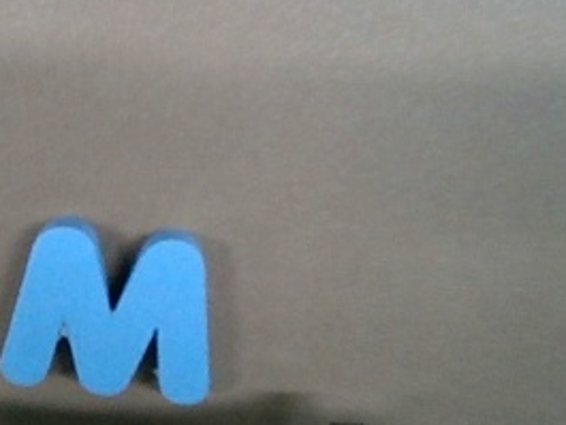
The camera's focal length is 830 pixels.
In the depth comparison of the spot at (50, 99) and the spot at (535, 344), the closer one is the spot at (50, 99).
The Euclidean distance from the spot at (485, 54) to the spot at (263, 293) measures fifty-six millimetres.
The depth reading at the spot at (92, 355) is one hundred forty-three millimetres.
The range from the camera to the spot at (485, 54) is one hundred forty-six millimetres.
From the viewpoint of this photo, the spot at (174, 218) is one hundred forty-six millimetres away.
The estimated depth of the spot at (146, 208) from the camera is one hundred forty-four millimetres.
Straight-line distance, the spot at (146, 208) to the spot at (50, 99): twenty-five millimetres.
